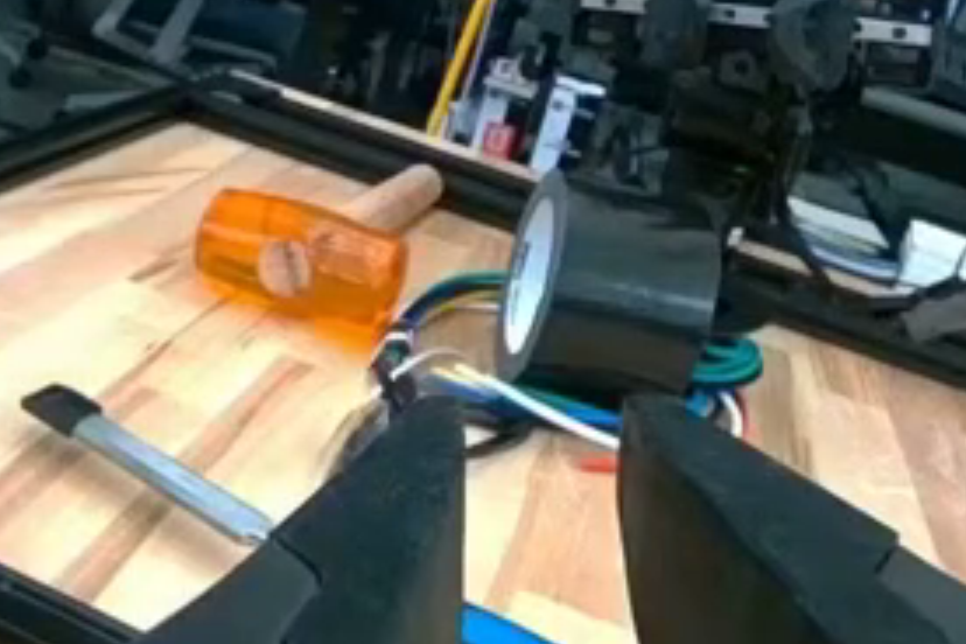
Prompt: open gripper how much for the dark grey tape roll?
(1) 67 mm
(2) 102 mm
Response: (2)

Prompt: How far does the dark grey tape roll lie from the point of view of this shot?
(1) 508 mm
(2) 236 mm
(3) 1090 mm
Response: (1)

